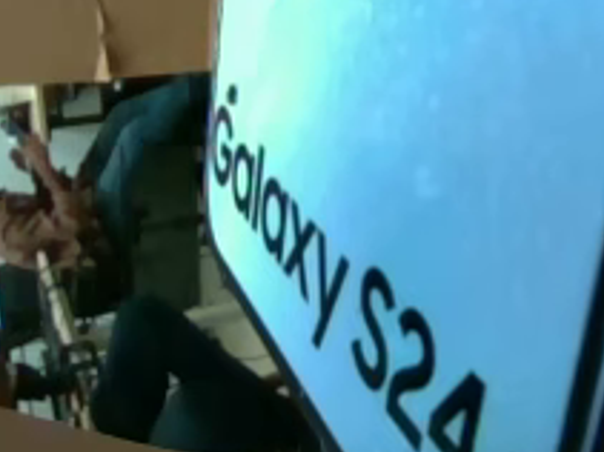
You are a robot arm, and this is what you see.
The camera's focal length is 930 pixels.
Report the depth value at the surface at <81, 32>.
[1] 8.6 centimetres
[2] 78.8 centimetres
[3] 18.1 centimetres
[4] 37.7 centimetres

[2]

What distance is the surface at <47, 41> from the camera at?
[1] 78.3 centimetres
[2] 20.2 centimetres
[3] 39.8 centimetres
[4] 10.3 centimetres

[1]

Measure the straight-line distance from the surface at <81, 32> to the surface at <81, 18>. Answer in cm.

1.2 centimetres.

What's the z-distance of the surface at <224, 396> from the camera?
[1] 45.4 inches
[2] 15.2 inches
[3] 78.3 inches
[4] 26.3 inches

[3]

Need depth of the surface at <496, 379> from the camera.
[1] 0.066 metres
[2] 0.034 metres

[1]

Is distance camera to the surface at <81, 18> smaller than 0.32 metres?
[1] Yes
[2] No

[2]

